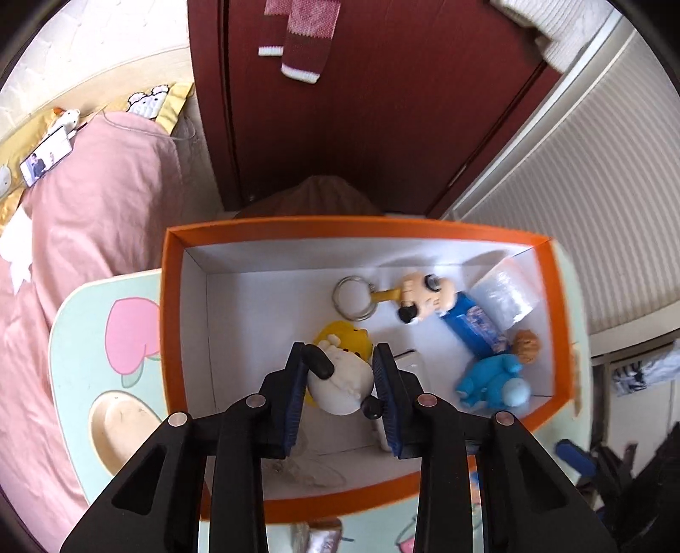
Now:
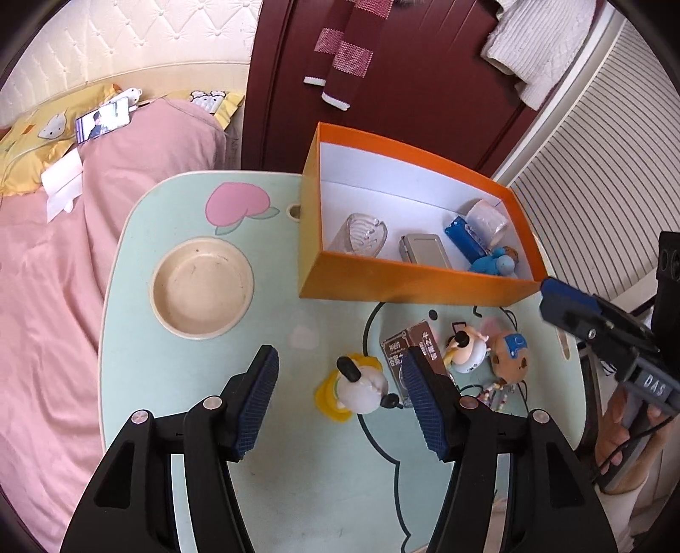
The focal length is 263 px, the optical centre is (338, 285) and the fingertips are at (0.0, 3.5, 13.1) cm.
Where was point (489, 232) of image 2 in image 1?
[506, 318]
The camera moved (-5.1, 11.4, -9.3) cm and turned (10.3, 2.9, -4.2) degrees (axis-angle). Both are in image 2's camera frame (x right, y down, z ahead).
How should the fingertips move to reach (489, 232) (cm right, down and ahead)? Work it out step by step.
In image 1: (506, 318)
Lens distortion: too large to triangulate
Depth by eye ≈ 24.4 cm
Right of the camera ≈ 16.2 cm
Down from the camera ≈ -5.7 cm
Offset = (right, down, depth) - fingertips = (16.2, -5.7, 24.4) - (0.0, 3.5, 13.1) = (16.2, -9.2, 11.3) cm
Would closing now pinch that exact spot? no
